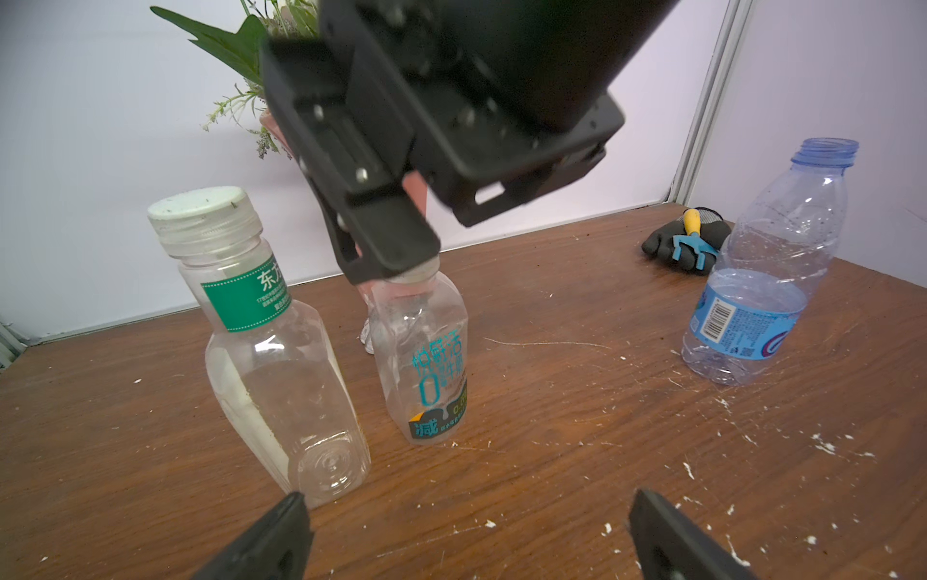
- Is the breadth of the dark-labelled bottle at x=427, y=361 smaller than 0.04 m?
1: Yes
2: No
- 2: No
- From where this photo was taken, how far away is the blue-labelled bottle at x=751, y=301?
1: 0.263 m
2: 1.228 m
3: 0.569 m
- 1: 0.263 m
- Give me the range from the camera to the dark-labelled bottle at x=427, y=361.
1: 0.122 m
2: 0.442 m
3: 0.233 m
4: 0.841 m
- 3: 0.233 m
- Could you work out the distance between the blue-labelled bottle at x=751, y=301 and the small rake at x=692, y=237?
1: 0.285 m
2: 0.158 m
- 1: 0.285 m
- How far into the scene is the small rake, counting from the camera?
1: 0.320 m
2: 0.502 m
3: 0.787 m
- 2: 0.502 m
